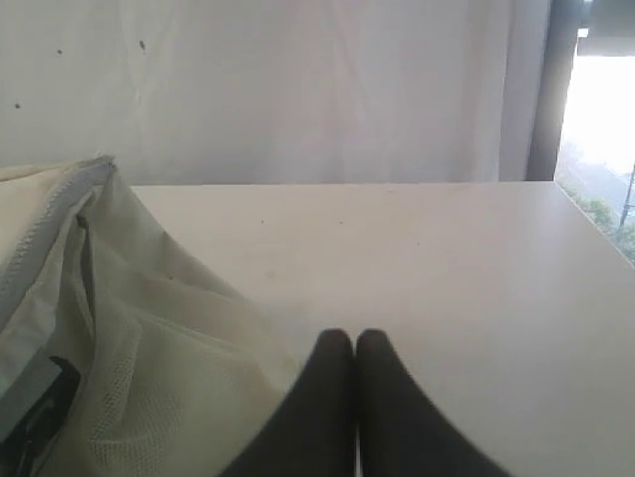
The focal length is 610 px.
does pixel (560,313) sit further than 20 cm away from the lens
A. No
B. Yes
B

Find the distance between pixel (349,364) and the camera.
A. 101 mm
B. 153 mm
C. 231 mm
A

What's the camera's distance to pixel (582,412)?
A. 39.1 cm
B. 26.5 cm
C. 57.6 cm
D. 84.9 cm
A

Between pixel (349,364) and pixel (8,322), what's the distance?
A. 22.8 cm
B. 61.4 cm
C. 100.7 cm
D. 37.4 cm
A

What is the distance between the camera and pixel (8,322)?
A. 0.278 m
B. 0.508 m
A

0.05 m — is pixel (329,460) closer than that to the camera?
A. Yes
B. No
B

